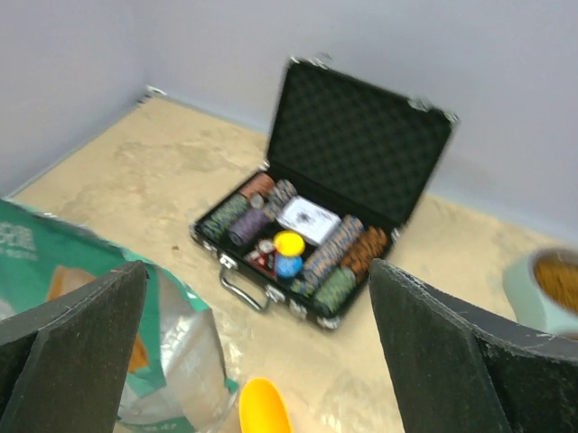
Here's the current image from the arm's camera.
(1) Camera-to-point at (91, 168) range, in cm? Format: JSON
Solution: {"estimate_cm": 81.7}
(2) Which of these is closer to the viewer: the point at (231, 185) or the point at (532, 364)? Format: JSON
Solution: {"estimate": "point at (532, 364)"}
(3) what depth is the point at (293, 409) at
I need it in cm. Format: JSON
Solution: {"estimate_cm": 52.0}
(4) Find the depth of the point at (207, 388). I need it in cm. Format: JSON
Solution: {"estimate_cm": 41.6}
